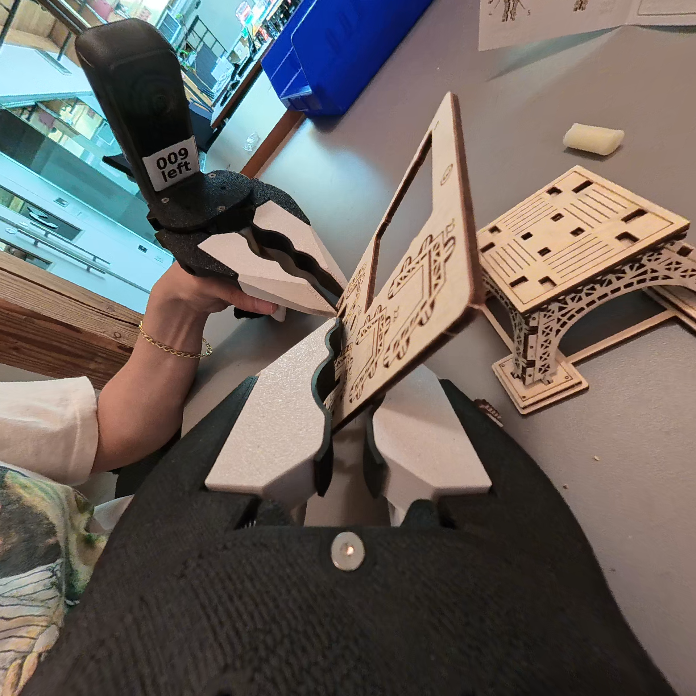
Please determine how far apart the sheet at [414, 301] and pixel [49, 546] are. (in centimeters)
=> Around 34.0 centimeters.
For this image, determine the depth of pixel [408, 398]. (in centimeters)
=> Around 8.7 centimeters.
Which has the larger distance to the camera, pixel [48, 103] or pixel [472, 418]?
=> Pixel [48, 103].
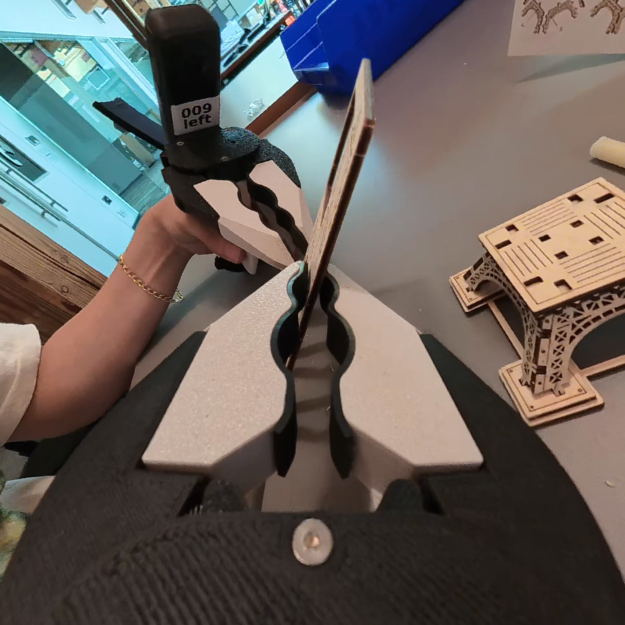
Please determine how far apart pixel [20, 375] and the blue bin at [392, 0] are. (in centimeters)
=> Around 57.7 centimeters.
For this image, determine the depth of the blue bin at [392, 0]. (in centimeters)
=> Around 41.2 centimeters.
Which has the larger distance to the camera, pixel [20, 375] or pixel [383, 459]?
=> Pixel [20, 375].
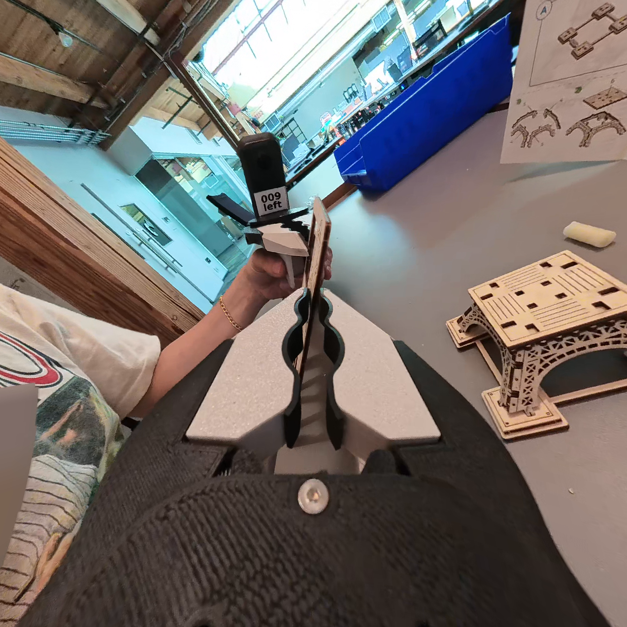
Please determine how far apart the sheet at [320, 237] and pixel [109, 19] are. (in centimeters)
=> Around 553.0 centimeters.
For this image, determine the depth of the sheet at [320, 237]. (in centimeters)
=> Around 13.1 centimeters.
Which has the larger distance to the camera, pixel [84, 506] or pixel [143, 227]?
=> Pixel [143, 227].
